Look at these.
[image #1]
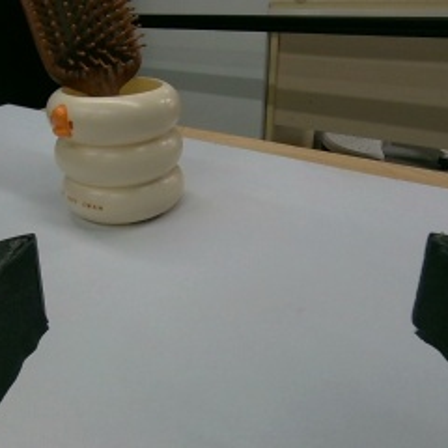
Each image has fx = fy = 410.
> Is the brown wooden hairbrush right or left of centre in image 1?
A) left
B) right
A
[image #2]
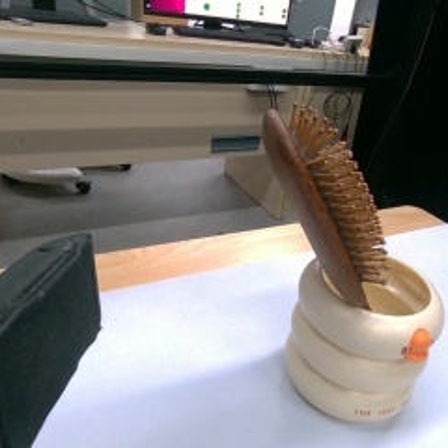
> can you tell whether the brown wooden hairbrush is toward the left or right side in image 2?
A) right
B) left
A
